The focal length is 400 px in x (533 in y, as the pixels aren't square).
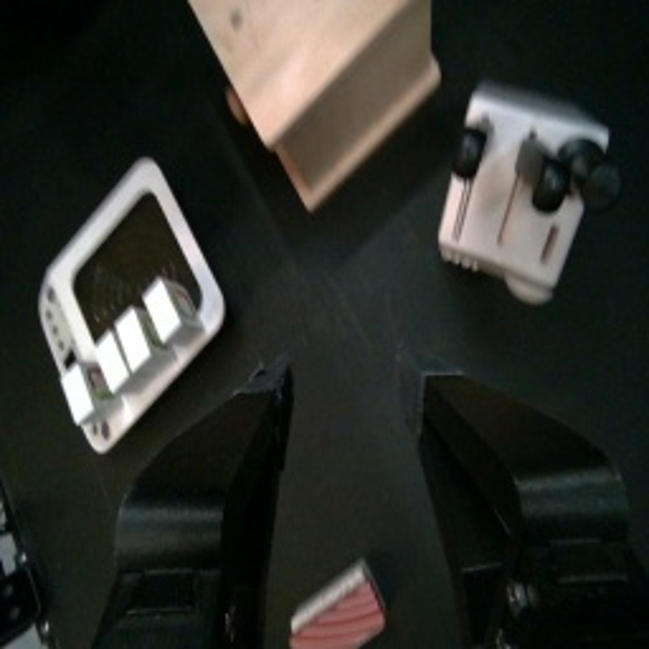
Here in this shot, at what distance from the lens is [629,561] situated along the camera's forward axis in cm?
6.9

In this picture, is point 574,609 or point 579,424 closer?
point 574,609

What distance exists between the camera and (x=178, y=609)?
0.068 m

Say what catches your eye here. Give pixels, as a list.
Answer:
- drawer [318,89]

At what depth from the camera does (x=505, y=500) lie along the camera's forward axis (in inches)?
2.95

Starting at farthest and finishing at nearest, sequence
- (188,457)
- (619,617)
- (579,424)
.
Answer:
1. (579,424)
2. (188,457)
3. (619,617)

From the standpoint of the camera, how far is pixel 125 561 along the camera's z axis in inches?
2.79

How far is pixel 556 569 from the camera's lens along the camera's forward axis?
0.069 meters

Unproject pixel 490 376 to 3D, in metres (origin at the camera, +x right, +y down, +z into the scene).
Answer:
(0.146, 0.033, 0.347)

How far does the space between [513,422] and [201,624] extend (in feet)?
0.227

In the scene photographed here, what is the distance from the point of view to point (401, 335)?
14.32 inches

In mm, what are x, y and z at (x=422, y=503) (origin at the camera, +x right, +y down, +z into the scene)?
(88, 119, 356)

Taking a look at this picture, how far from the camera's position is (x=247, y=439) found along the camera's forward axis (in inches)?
3.55

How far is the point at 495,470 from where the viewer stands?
0.078 meters

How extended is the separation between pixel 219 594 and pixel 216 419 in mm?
36
